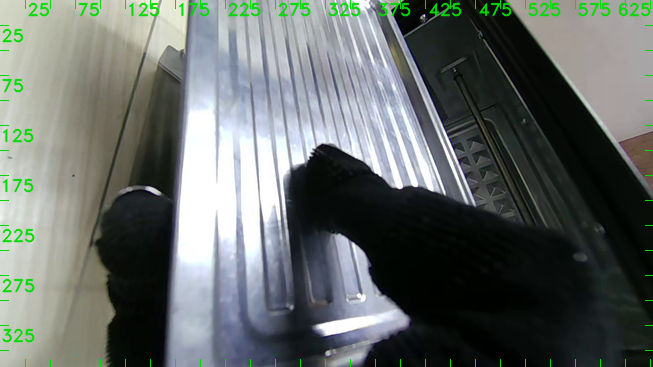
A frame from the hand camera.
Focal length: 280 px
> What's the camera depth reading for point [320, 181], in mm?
93 mm
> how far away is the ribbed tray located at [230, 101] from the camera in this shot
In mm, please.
95 mm
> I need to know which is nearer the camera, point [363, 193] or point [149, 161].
point [363, 193]
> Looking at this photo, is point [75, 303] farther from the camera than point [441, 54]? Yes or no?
no
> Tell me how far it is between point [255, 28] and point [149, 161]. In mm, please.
92 mm
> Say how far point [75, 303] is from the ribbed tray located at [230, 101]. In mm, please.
102 mm
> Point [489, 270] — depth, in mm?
50 mm
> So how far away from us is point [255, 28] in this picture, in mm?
123 mm
